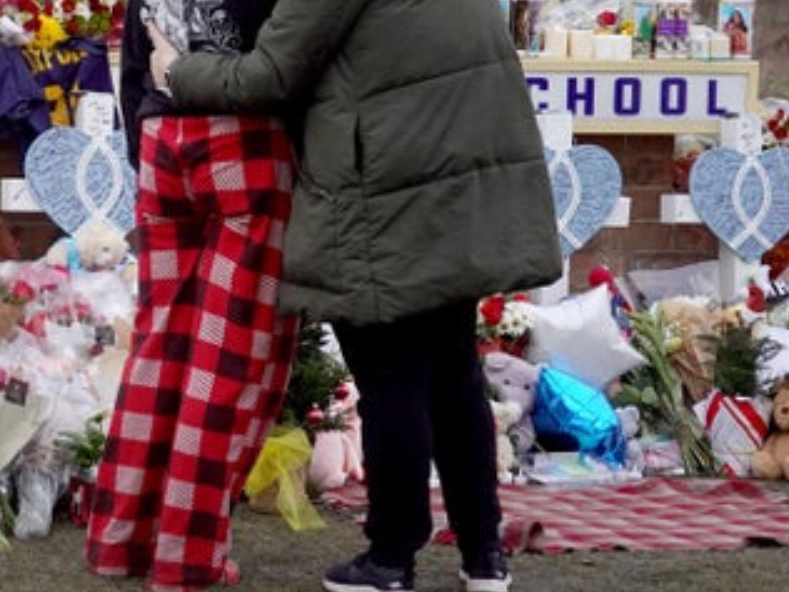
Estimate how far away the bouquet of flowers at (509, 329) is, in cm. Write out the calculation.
Endpoints: (520, 294), (520, 357)
Physical size ≈ 18.1 cm
Size in the image = 357 - 294 = 63 px
Focal length ≈ 2020 px
Depth = focal length × physical size / size in the image = 2020 × 18.1 / 63 = 580.3 cm
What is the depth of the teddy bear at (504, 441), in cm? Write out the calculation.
Endpoints: (505, 401), (514, 481)
Physical size ≈ 21.4 cm
Size in the image = √((514 - 505)² + (481 - 401)²) = 81 px
Depth = focal length × physical size / size in the image = 2020 × 21.4 / 81 = 533.7 cm
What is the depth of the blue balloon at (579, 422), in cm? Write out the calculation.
Endpoints: (532, 412), (625, 438)
Physical size ≈ 26.4 cm
Size in the image = √((625 - 532)² + (438 - 412)²) = 97 px
Depth = focal length × physical size / size in the image = 2020 × 26.4 / 97 = 549.8 cm
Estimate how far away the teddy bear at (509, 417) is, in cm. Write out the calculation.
Endpoints: (495, 351), (513, 469)
Physical size ≈ 32.7 cm
Size in the image = √((513 - 495)² + (469 - 351)²) = 119 px
Depth = focal length × physical size / size in the image = 2020 × 32.7 / 119 = 555.1 cm
